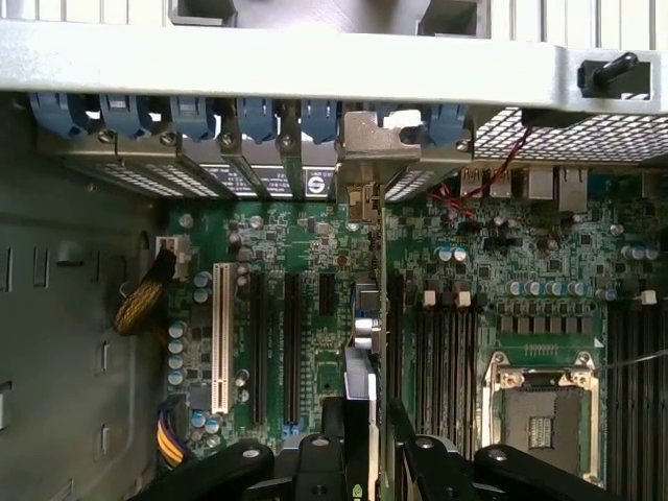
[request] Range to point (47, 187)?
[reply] 14.3 cm
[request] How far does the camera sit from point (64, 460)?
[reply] 15.7 cm
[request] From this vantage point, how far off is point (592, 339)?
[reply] 25.9 cm
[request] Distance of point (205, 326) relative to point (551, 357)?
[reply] 21.6 cm
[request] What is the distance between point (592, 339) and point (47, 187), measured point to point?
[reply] 30.0 cm
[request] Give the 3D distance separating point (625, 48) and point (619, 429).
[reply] 26.2 cm
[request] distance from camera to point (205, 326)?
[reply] 24.4 cm
